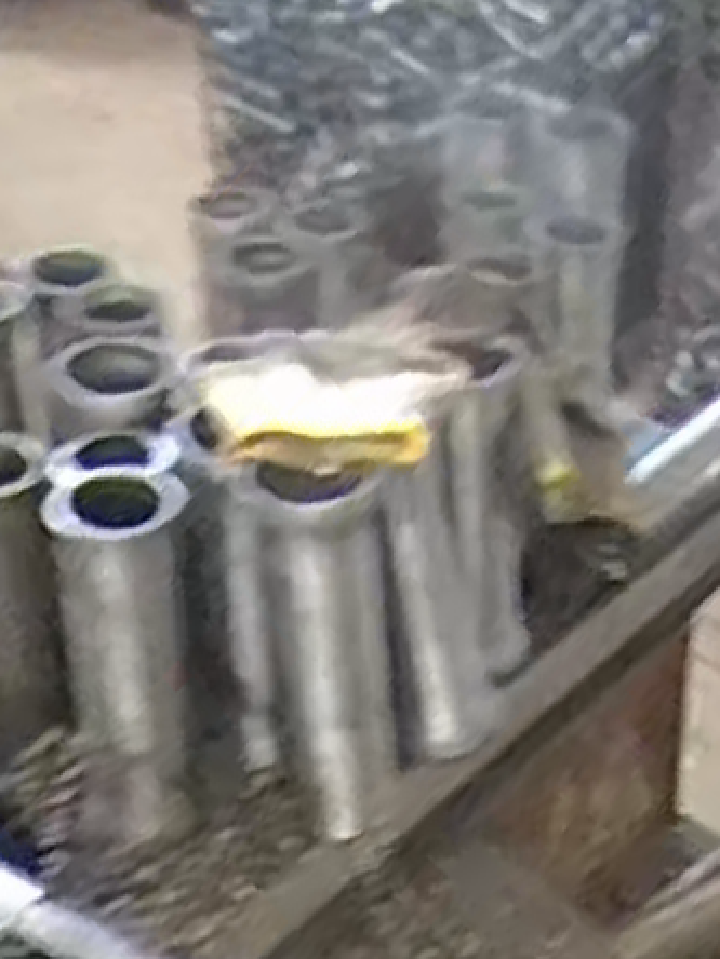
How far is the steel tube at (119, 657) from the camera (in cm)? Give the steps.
Endpoints: (114, 468), (123, 846)
True size ≈ 17.3 cm
Size in the image = √((123 - 114)² + (846 - 468)²) = 378 px
Focal length ≈ 1700 px
Depth = focal length · true size / size in the image = 1700 · 17.3 / 378 = 77.8 cm
